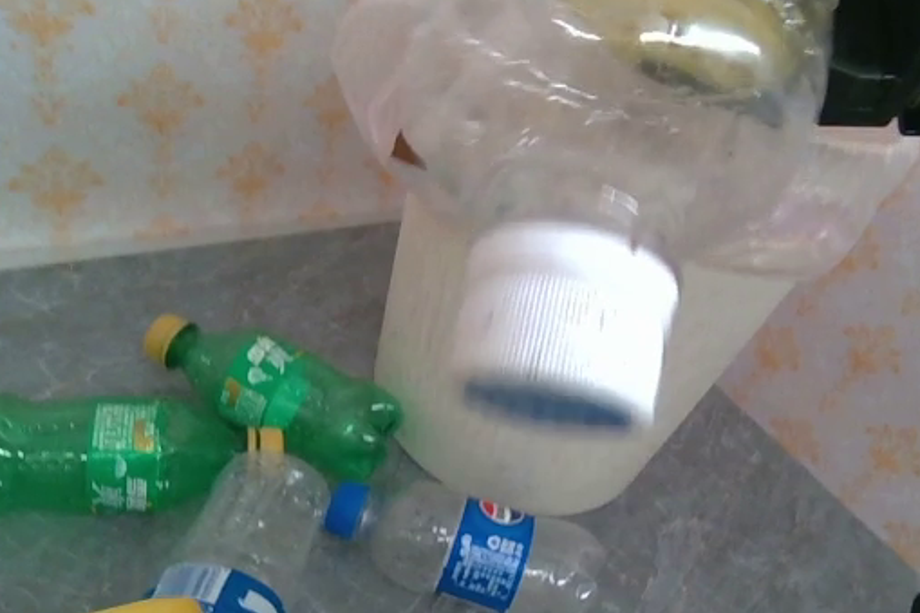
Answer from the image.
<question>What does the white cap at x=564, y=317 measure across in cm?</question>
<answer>Something like 2.9 cm.</answer>
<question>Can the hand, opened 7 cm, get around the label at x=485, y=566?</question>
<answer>yes</answer>
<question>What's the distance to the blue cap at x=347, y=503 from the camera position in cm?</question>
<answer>The depth is 39.5 cm.</answer>
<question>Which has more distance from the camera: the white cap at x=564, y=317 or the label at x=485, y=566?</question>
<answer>That would be the label.</answer>
